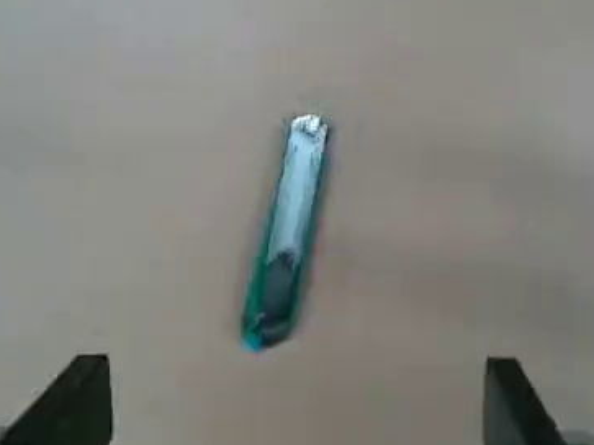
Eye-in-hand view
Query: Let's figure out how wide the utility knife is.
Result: Approx. 0.036 metres
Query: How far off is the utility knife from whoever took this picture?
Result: Approx. 0.438 metres
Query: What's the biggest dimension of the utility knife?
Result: Approx. 0.173 metres
